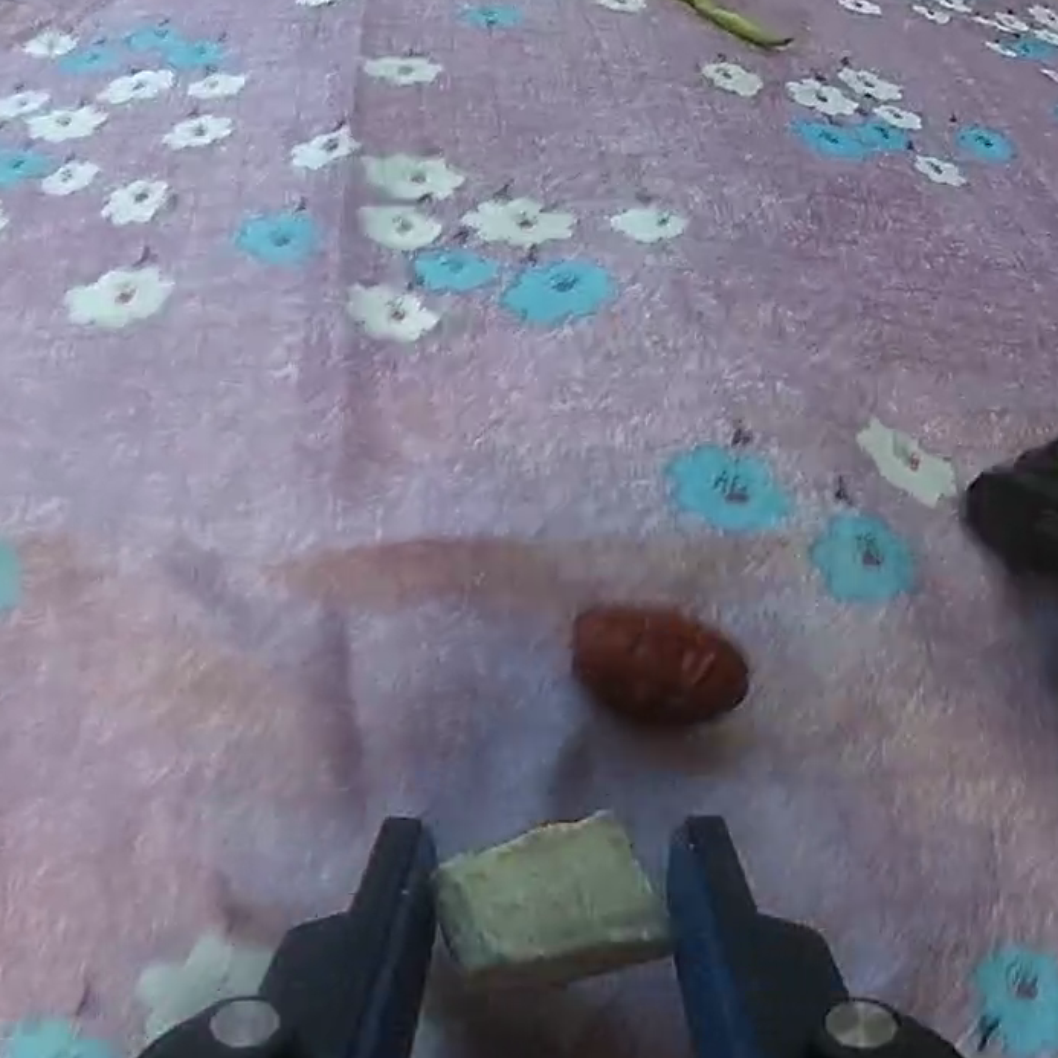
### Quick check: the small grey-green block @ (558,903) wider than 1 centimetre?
Yes

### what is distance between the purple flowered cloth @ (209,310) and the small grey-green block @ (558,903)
Straight line: 15.6 centimetres.

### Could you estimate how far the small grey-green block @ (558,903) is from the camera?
The small grey-green block @ (558,903) sits about 10.2 centimetres away.

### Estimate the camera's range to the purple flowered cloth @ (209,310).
I'd say 19.5 centimetres.

